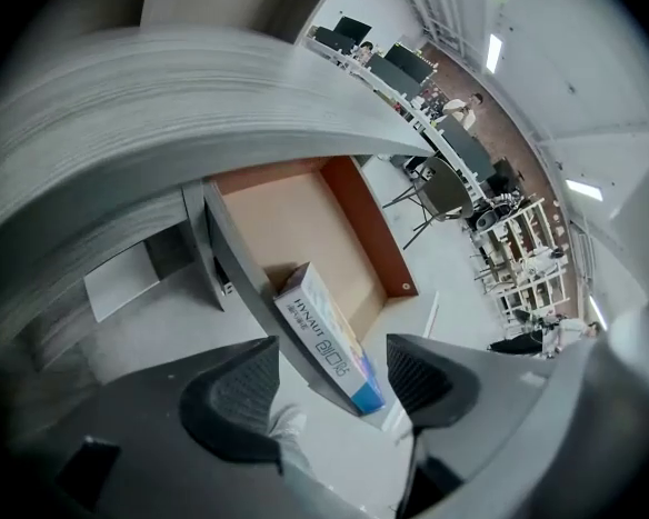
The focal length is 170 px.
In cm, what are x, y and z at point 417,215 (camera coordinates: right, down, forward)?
(111.6, -53.7, 183.2)

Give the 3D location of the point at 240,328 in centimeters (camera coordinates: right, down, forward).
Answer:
(-34.2, 28.0, 62.4)

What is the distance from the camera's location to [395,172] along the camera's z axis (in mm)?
2067

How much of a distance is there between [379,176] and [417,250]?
36.98 inches

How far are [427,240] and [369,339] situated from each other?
194.7cm

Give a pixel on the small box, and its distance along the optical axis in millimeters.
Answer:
(330, 345), 104 millimeters

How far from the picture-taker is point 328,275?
21.1 cm

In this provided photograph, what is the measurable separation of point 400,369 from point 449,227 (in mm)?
3266

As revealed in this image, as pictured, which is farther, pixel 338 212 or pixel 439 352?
pixel 338 212

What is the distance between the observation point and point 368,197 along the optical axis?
222 millimetres

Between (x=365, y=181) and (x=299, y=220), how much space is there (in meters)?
0.11

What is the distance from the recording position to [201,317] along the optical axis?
22.32 inches

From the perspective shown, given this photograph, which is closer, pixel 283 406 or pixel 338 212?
pixel 338 212

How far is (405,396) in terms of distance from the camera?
64 mm

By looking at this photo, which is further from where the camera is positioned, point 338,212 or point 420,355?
point 338,212

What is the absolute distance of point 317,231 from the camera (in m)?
0.21

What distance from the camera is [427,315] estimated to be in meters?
0.20

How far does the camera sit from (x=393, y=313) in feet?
0.78
